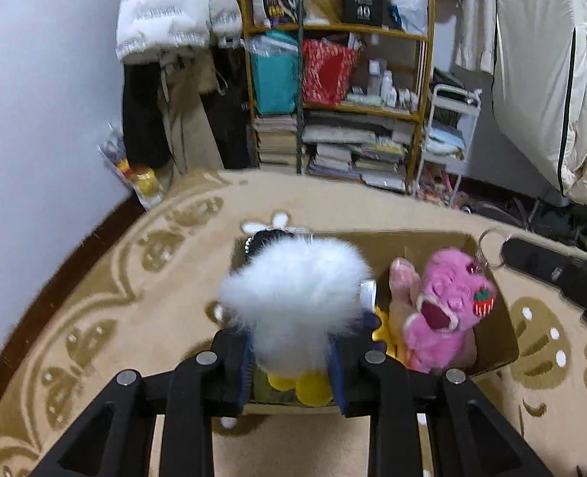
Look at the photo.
Input: Depth estimate for the white fluffy toy at (297, 298), please. Report lengths in mm. Roughly is fine. Say it as you would aloud.
Output: Eighty-four millimetres.
Input: How much is the distance from the white cart at (446, 140) to the spot at pixel (199, 243)? Report lengths in mm. Roughly is fine. Say it as you would aloud.
Output: Nine hundred seventy-one millimetres.
Input: How far does the cluttered shelf at (337, 96) sit from the beige patterned rug at (118, 302)? Report lengths in mm. Roughly is fine. Say it as you would aloud.
Output: Nine hundred fifty-three millimetres.
